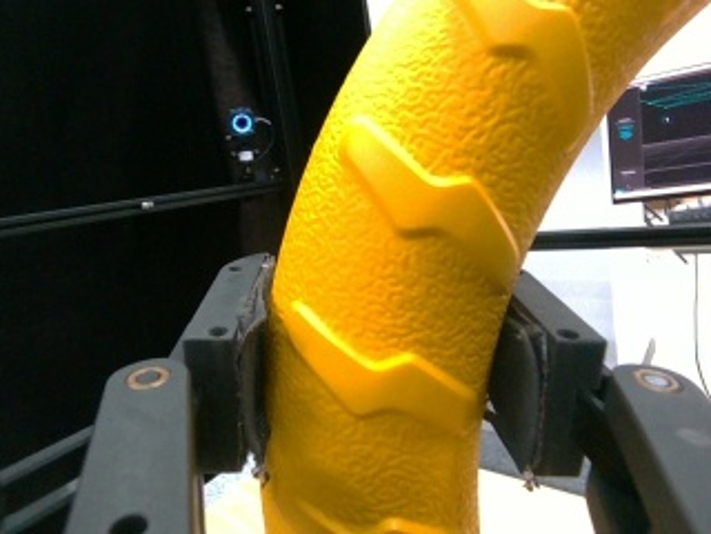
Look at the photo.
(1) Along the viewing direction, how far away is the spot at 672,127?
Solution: It's about 1.39 m away.
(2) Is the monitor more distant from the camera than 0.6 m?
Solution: Yes
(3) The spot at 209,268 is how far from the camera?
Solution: Looks like 1.45 m.
